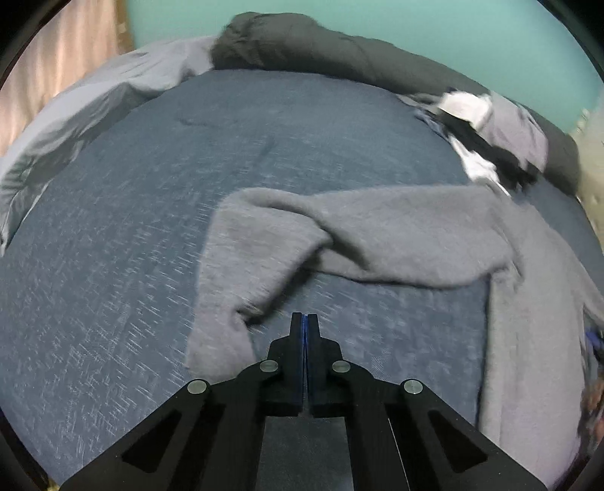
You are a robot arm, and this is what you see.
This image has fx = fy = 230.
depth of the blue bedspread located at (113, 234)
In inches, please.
Close to 8 inches.
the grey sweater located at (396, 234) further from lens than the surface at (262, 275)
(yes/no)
Yes.
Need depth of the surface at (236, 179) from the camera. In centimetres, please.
I'd estimate 28 centimetres.
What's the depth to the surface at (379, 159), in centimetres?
35 centimetres, roughly.
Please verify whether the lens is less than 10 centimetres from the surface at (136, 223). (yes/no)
No.
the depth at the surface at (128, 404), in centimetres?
Maybe 12 centimetres.
